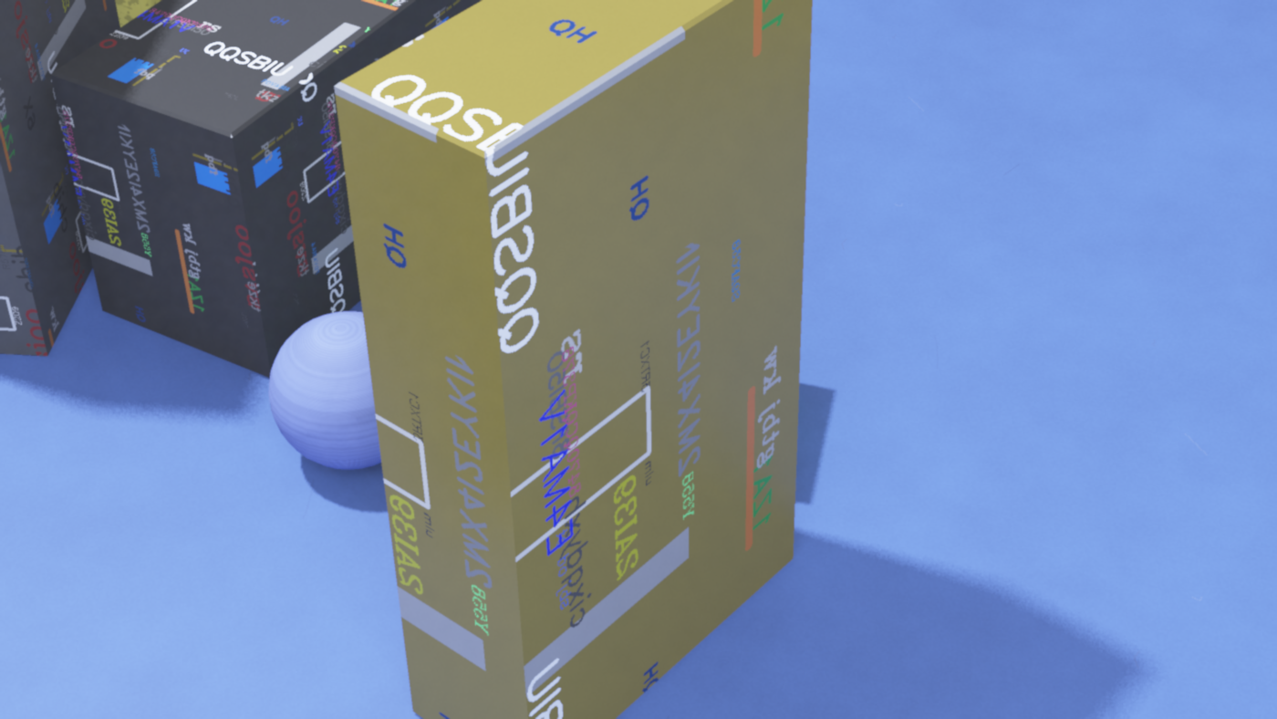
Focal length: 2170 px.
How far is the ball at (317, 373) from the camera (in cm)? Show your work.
Physical size ≈ 3.6 cm
Endpoints: (311, 321), (330, 466)
Size in pixels = √((330 − 311)² + (466 − 321)²) = 146 px
Depth = focal length × physical size / size in pixels = 2170 × 3.6 / 146 = 53.5 cm
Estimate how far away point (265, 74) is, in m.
0.556
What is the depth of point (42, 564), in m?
0.530
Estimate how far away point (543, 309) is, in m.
0.399
